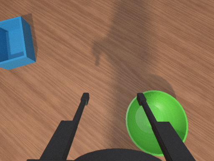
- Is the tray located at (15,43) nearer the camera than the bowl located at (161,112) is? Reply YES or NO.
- NO
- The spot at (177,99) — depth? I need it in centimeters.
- Depth: 23.3 cm.
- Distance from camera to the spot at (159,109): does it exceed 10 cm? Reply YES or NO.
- YES
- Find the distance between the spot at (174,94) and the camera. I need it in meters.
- Roughly 0.236 m.
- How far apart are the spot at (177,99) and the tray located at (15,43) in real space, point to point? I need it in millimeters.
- roughly 437 mm
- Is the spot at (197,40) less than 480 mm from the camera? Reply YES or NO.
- YES
